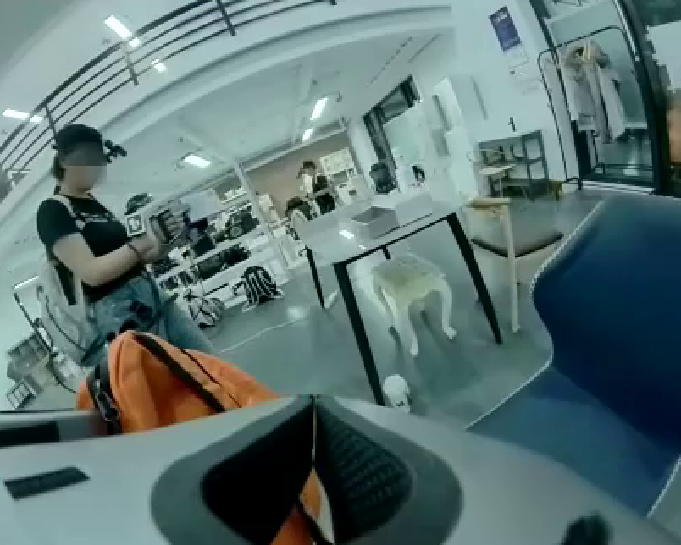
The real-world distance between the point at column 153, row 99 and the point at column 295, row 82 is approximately 2.1 m.
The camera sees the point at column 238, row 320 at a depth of 2.6 m.
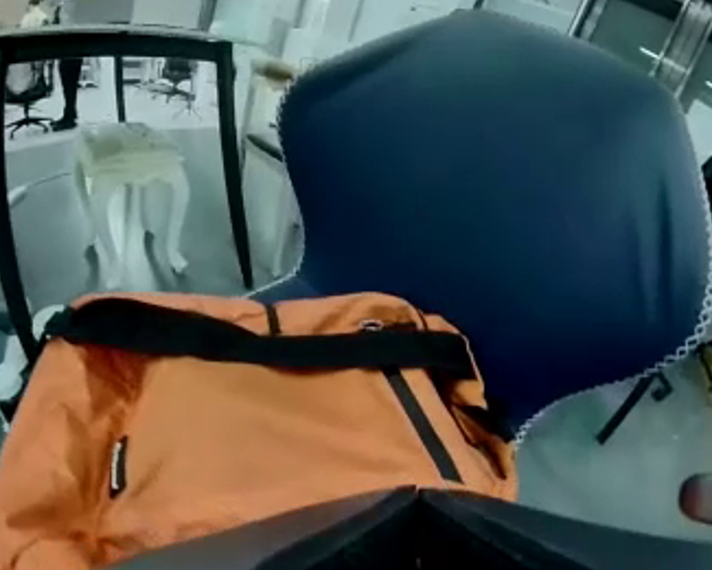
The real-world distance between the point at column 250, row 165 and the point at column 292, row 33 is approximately 2.7 m.
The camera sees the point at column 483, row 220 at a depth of 0.3 m.
